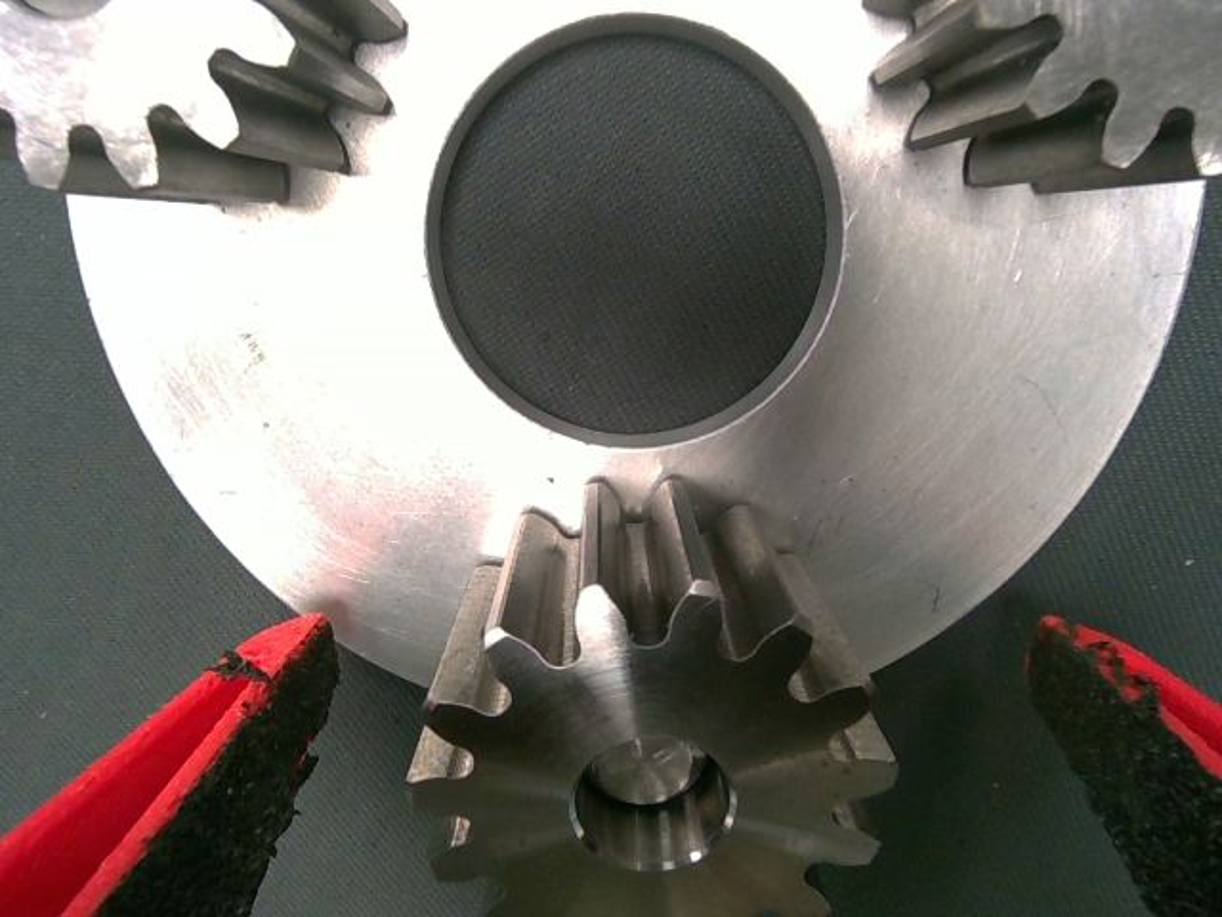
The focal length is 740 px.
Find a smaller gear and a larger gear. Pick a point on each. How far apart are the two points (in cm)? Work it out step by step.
Smaller gear: at (1072, 94), depth ≈ 6.0 cm
Larger gear: at (652, 740), depth ≈ 8.2 cm
Difference across the image ≈ 7.0 cm
Depth difference = 8.2 − 6.0 = 2.2 cm
Total distance = √(difference across the image² + depth difference²) = √(7.0² + 2.2²) = 7.3 cm
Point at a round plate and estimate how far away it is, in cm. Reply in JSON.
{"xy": [927, 438], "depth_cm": 9.6}
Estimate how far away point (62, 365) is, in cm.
9.9
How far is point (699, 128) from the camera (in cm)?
9.0
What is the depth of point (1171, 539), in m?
0.108
